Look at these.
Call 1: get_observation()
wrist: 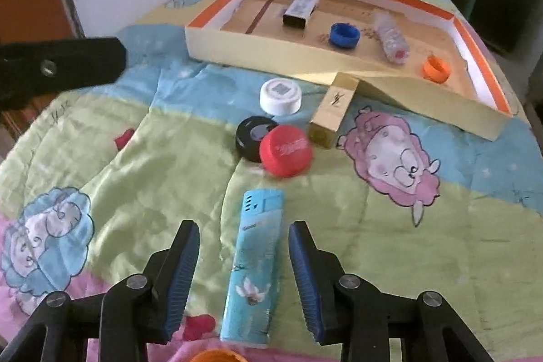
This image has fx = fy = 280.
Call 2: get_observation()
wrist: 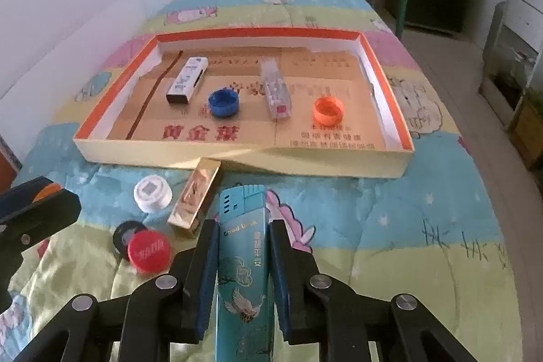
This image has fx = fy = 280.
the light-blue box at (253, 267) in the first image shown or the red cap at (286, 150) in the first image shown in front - the light-blue box
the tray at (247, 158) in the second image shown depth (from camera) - 212 millimetres
